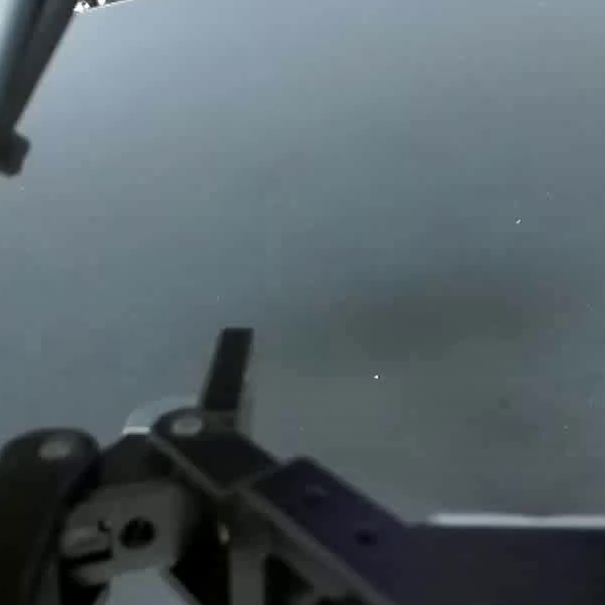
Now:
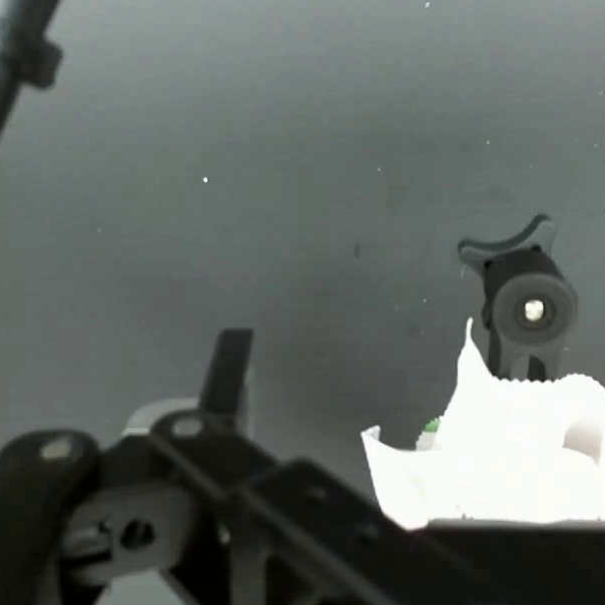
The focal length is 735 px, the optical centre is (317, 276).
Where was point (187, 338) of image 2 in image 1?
[385, 491]
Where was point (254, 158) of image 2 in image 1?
[411, 354]
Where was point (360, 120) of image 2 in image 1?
[486, 310]
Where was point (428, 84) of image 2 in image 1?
[532, 275]
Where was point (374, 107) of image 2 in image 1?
[494, 299]
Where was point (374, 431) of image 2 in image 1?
hidden
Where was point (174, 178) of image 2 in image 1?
[353, 380]
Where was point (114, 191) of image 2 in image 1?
[309, 399]
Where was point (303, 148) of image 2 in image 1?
[446, 339]
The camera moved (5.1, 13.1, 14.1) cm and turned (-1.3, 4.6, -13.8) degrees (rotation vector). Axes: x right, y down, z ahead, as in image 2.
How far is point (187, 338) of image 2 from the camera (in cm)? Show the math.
Match in image 1: (385, 491)
Lens distortion: small
Without the rotation = (385, 491) rotated by (1.3, -4.6, 13.8) degrees = (275, 476)
Parallax in y = 476 - 338 = 138 px
Pixels from centre = 476 - 276 = 200 px
Depth = (focal length * move down - pixels from centre * move ahead) / parallax = (735 * 13.1 - 200 * 14.1) / 138 = (9628.5 - 2820) / 138 = 6808.5 / 138 = 49.3 cm
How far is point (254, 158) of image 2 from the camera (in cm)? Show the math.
Match in image 1: (411, 354)
Lens distortion: small
Without the rotation = (411, 354) rotated by (1.3, -4.6, 13.8) degrees = (333, 350)
Parallax in y = 350 - 158 = 192 px
Pixels from centre = 350 - 276 = 74 px
Depth = (focal length * move down - pixels from centre * move ahead) / parallax = (735 * 13.1 - 74 * 14.1) / 192 = (9628.5 - 1043.4) / 192 = 8585.1 / 192 = 44.7 cm
